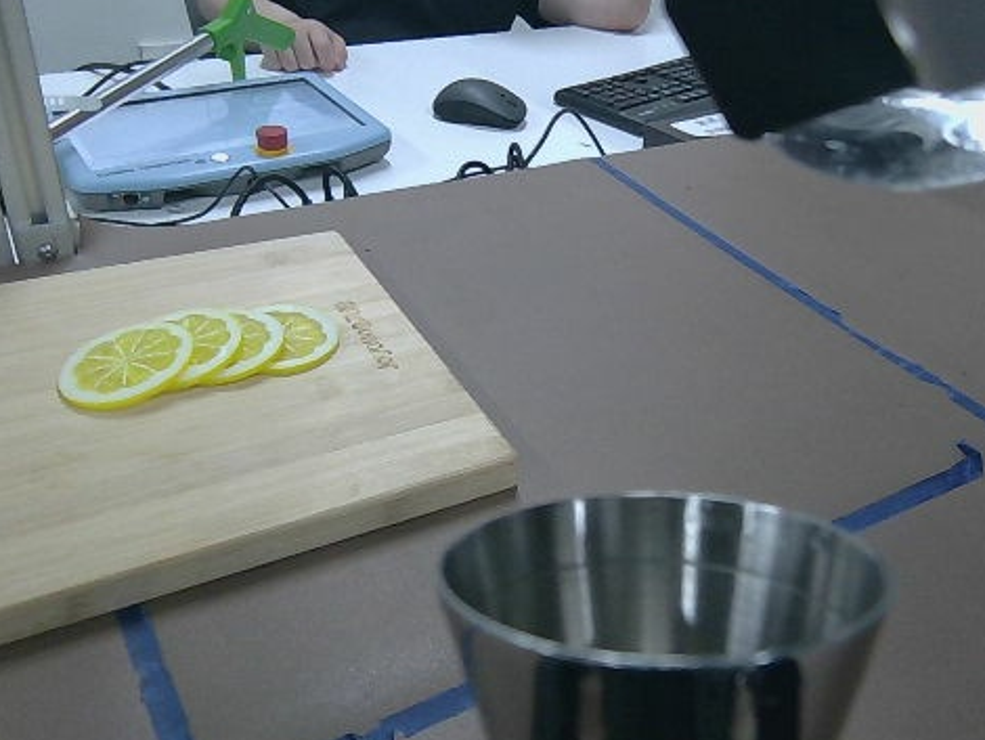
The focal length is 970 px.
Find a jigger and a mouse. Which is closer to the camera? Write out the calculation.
Jigger: at (686, 592), depth ≈ 15.0 cm
Mouse: at (468, 101), depth ≈ 108.2 cm
Comparison: 15.0 < 108.2
Closer: jigger
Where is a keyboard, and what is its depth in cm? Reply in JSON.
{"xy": [644, 99], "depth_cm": 115.1}
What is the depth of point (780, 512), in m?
0.145
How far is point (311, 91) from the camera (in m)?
1.053
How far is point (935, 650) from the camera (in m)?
0.361
